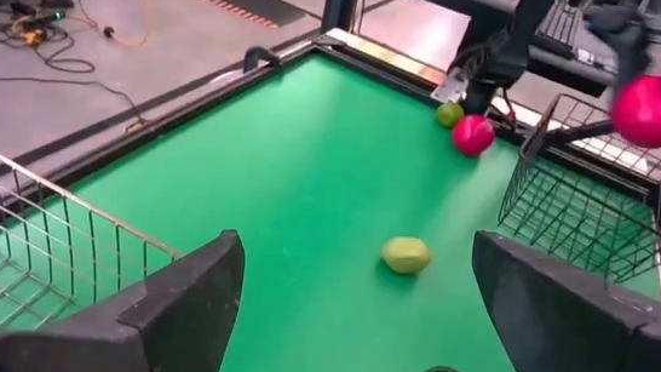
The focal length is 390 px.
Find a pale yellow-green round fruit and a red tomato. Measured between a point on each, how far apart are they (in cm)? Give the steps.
Pale yellow-green round fruit: at (407, 255), depth ≈ 45.8 cm
Red tomato: at (473, 131), depth ≈ 68.7 cm
Gap across the image ≈ 23.8 cm
Depth gap = 68.7 - 45.8 = 22.9 cm
Total distance = √(gap across the image² + depth gap²) = √(23.8² + 22.9²) = 33.0 cm
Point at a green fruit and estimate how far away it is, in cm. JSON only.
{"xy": [449, 109], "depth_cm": 76.6}
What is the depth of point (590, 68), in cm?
103.0
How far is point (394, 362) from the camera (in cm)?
40.0
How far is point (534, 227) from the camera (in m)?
0.603
